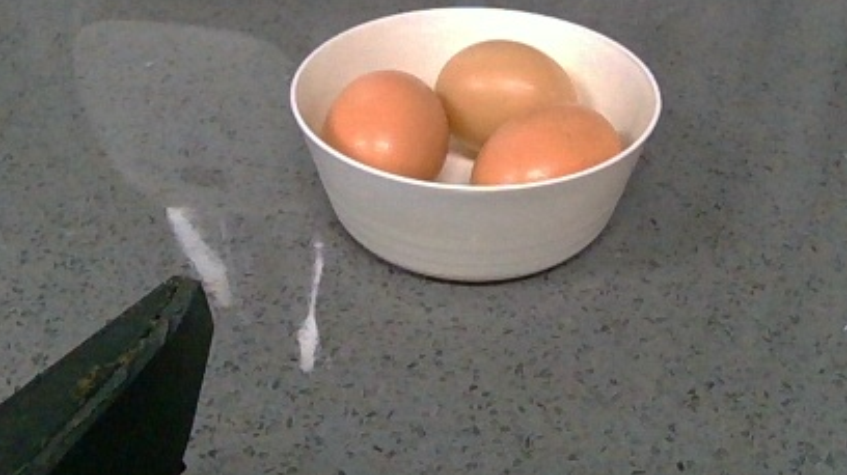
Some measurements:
How far are the tips of the gripper jaws from the white bowl at (x=451, y=231)? Answer in metres. Answer in JSON.
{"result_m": 0.132}
From fingertips to the smooth brown egg at (x=493, y=81), what's the distance? Answer in metres. Answer in JSON.
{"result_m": 0.187}
